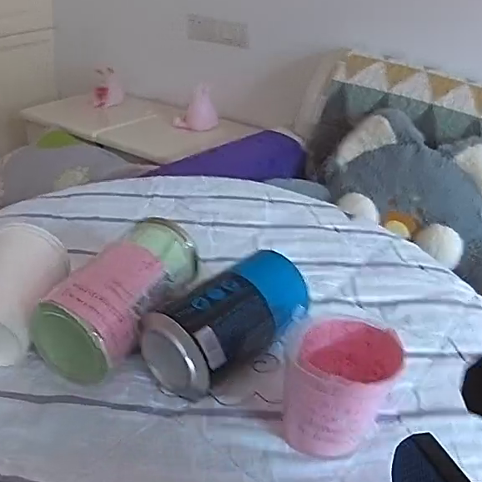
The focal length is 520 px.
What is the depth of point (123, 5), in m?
1.758
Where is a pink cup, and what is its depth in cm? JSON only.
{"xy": [347, 404], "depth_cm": 26.4}
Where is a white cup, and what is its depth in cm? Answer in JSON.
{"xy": [27, 262], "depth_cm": 37.5}
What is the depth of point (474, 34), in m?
0.983
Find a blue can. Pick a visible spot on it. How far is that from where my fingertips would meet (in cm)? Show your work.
Where the fingertips would meet: at (175, 424), depth ≈ 13.1 cm
Blue can: at (240, 310), depth ≈ 33.1 cm
Ahead = object depth - fingertip depth = 33.1 - 13.1 = 20.0 cm
Right of the fingertips ≈ 4.2 cm
Down from the fingertips ≈ -2.2 cm
Distance = sqrt(ahead^2 + right^2 + down^2) = sqrt(20.0^2 + 4.2^2 + (-2.2)^2) = 20.6 cm
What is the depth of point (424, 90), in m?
1.017
